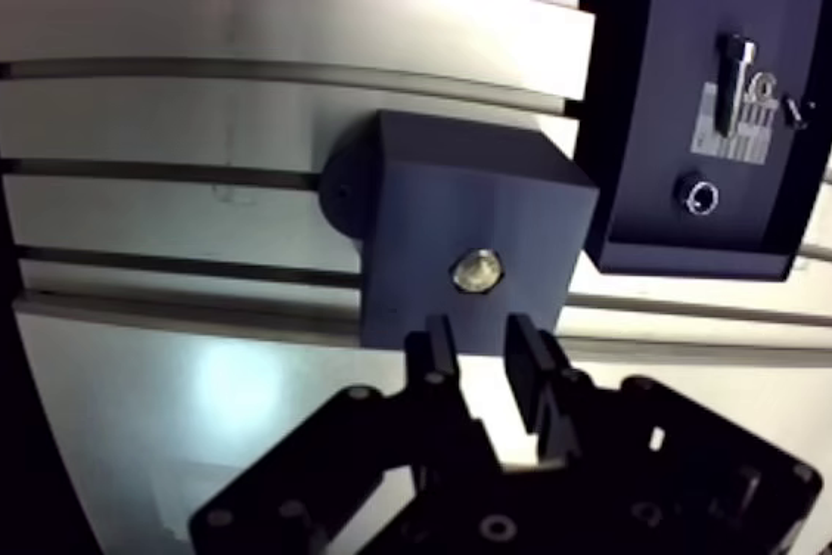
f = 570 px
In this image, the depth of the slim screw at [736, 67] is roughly 20.7 cm.
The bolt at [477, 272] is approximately 1.8 cm in width.
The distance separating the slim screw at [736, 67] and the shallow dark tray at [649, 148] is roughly 6.0 cm.
